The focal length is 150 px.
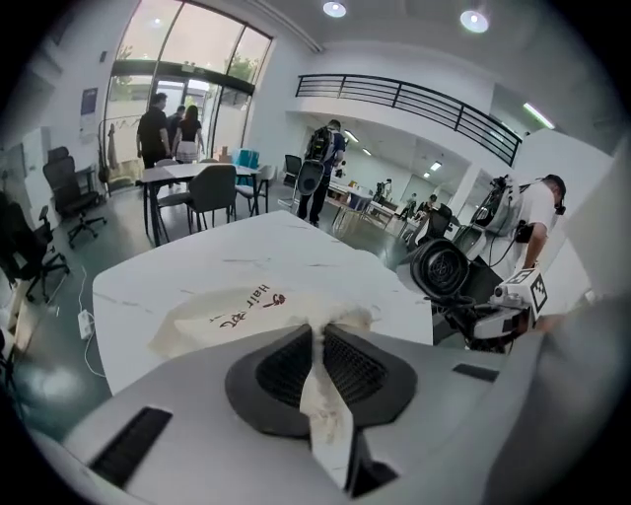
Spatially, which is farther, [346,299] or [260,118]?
[260,118]

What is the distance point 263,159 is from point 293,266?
5.16 metres

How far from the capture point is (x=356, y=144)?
4.75 metres

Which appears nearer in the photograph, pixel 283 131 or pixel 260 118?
pixel 260 118

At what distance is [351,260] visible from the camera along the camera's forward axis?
49.2cm

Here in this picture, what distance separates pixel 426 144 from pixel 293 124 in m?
4.25

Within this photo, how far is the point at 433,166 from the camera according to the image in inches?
142.02

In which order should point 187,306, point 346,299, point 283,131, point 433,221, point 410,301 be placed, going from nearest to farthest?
point 187,306 < point 346,299 < point 410,301 < point 433,221 < point 283,131

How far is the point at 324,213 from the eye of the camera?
10.694 ft

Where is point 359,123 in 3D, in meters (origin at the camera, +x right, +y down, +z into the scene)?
(1.205, -3.636, 3.351)

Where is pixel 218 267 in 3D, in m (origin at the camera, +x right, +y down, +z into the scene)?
(-0.230, 0.037, 0.311)

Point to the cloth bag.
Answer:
(221, 314)

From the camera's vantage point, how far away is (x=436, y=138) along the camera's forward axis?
2.29m

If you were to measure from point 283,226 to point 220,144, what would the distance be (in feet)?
15.24

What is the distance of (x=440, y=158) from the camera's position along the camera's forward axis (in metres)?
3.08

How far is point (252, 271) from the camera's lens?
1.102ft

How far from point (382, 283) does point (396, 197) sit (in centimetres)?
563.2

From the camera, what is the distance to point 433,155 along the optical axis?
314.7cm
